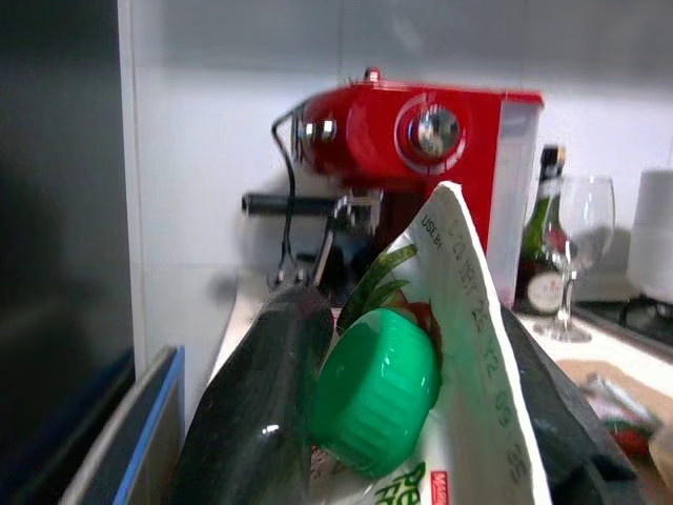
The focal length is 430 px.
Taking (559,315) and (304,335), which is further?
(559,315)

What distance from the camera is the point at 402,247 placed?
102mm

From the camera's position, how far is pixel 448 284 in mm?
82

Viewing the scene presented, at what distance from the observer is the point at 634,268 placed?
567mm

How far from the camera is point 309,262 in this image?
0.593m

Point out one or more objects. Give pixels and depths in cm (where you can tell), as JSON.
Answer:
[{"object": "white carton", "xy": [475, 348]}, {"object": "green screw cap", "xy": [375, 392], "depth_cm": 7.3}]

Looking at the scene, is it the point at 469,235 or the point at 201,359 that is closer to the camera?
the point at 469,235

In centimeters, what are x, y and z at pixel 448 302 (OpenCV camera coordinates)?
(2.1, 1.0, 8.1)

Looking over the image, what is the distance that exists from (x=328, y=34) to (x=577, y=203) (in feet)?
1.336

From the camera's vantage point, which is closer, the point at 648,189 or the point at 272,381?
the point at 272,381

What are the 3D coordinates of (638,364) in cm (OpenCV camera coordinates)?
(31.6, 12.0, 44.9)

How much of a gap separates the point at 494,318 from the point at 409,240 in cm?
3.7

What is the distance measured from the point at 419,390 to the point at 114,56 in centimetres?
56.4

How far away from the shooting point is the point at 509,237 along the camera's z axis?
0.465 m

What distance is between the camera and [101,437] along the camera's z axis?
15.49 inches

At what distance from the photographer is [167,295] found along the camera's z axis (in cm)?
61.5

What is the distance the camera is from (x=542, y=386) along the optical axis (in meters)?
0.065

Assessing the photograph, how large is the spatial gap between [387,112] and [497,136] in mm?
118
